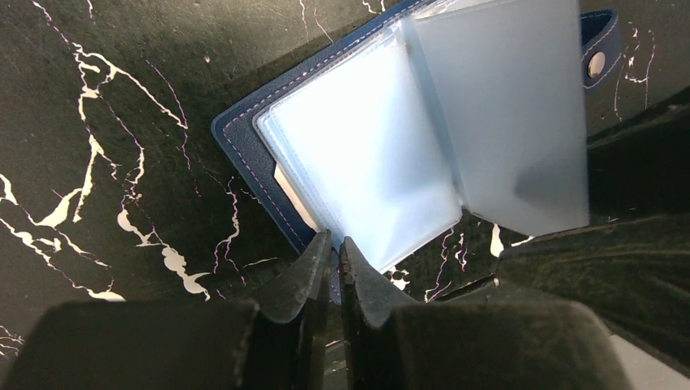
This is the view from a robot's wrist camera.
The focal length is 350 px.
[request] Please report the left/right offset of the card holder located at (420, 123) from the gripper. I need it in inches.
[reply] 1.4 inches right
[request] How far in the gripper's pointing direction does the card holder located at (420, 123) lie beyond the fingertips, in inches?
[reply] roughly 1.3 inches
